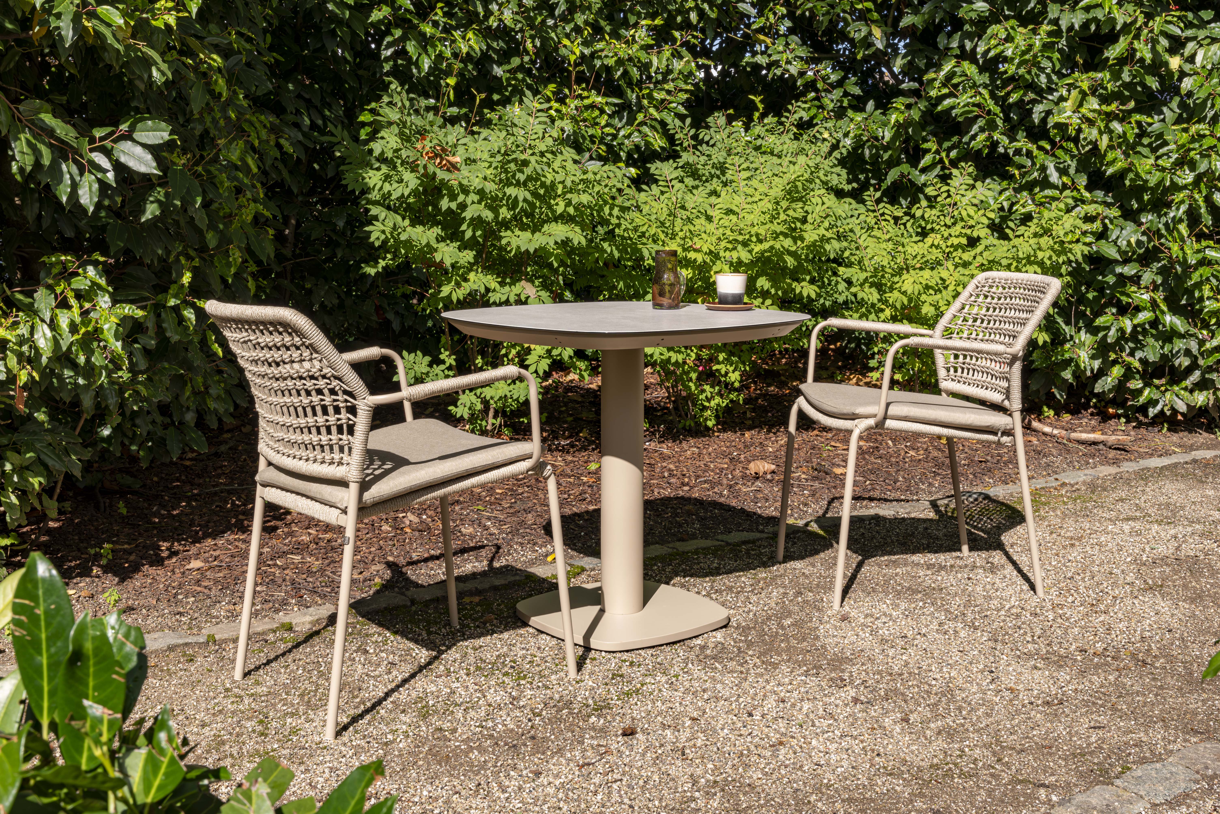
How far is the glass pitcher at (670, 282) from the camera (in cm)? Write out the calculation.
Opposite edges: (669, 249), (669, 309)
Real size ~ 15.6 cm
Size in pixels = 309 - 249 = 60 px
Focal length ~ 1350 px
Depth = focal length * real size / size in pixels = 1350 * 15.6 / 60 = 351.0 cm
